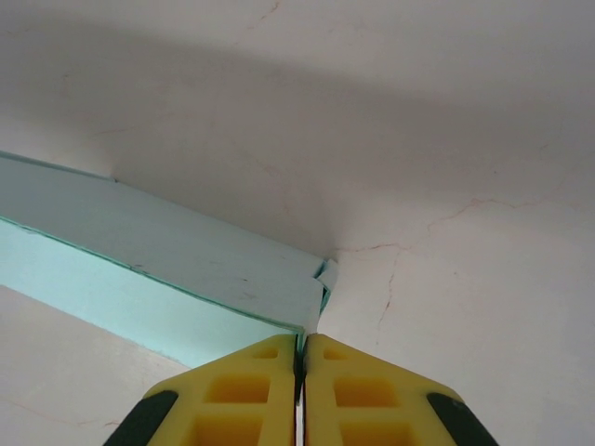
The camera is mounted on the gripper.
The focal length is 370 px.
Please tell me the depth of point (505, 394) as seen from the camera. 20.3 cm
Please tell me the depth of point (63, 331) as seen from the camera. 24.2 cm
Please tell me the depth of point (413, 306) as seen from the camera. 20.9 cm
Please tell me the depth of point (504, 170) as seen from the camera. 20.1 cm
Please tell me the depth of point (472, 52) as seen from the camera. 20.2 cm
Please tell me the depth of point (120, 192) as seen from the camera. 21.6 cm
